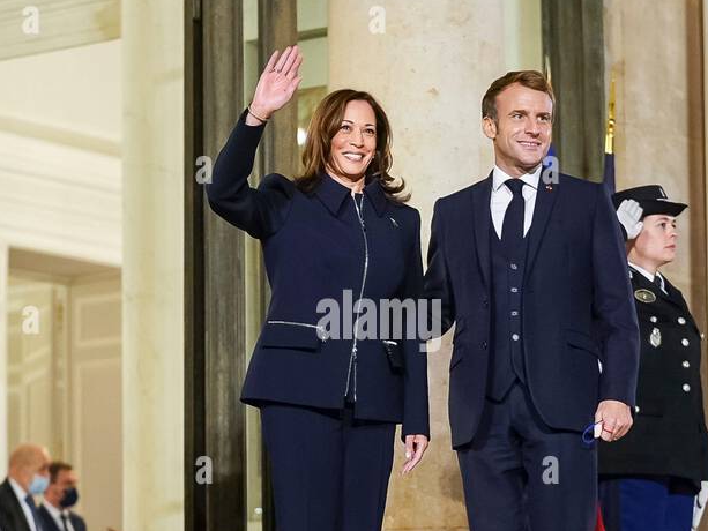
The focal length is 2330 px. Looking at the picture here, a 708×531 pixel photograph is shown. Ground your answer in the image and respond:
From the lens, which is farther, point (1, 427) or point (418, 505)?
point (1, 427)

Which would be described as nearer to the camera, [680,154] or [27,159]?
[680,154]

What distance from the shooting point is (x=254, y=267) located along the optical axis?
397 inches

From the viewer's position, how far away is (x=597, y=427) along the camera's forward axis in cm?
654

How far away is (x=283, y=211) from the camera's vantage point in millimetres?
6572

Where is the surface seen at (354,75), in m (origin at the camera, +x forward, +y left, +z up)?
(8.48, 0.00, 0.69)

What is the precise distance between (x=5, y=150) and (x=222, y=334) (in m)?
7.63

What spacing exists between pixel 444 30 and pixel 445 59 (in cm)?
11

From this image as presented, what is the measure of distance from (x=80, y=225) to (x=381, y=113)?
36.9 ft

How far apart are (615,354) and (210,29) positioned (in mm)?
3937

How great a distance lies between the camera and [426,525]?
8128 millimetres

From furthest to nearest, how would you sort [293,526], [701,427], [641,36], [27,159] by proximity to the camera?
[27,159] → [641,36] → [701,427] → [293,526]

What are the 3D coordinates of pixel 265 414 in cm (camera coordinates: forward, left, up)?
(643, 25, -41)

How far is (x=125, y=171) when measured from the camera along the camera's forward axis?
12143 millimetres

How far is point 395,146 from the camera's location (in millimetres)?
8396

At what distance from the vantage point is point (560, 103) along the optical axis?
10.9 metres

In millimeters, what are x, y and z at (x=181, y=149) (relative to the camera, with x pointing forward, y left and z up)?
(11957, 879, 592)

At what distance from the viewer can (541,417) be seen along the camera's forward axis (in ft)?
21.6

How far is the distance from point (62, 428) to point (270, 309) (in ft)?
38.4

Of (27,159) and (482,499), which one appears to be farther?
(27,159)

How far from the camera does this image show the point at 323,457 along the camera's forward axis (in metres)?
6.37

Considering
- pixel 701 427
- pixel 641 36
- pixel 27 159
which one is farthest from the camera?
pixel 27 159

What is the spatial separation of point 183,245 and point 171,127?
3.51 feet
